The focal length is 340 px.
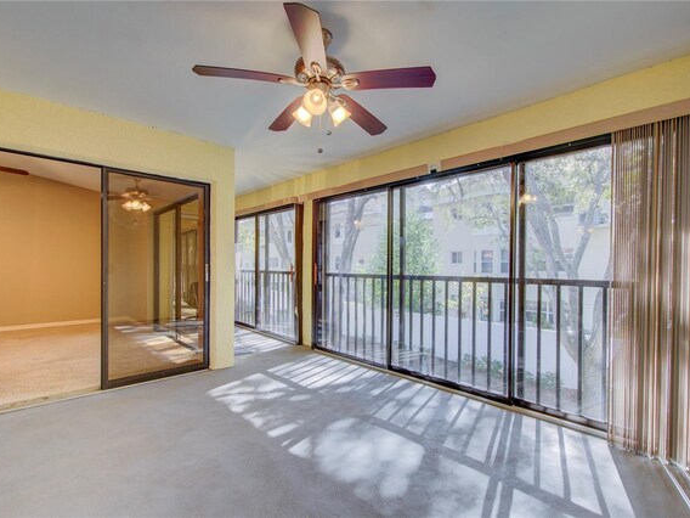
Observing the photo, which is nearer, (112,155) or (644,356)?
(644,356)

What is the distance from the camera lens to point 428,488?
186 cm

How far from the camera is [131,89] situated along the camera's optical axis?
274 cm

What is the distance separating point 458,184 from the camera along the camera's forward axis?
3401 millimetres

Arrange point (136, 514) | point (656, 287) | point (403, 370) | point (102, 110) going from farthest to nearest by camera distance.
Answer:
1. point (403, 370)
2. point (102, 110)
3. point (656, 287)
4. point (136, 514)

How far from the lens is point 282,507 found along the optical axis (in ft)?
5.69

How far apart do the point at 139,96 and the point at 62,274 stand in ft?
18.8

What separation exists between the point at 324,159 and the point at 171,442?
11.0ft

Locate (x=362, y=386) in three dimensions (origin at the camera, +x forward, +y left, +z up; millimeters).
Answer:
(3444, -187, -1280)

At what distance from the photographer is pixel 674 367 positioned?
205cm

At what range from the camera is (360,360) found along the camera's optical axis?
14.1 feet

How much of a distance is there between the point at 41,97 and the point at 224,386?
2.93 metres

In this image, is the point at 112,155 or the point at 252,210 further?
the point at 252,210

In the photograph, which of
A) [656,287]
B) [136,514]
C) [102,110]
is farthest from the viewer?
[102,110]

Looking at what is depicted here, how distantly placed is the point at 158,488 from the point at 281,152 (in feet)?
11.1

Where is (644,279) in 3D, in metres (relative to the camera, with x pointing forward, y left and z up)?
(2.17, -1.99, -0.13)

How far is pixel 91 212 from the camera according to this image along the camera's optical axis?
716 centimetres

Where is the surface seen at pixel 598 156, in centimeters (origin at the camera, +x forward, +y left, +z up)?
(252, -194, 78)

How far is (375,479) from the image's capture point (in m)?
1.94

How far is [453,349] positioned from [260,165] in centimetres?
342

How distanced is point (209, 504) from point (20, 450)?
1.52 m

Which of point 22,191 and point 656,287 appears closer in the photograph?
point 656,287

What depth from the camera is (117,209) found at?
11.7 feet
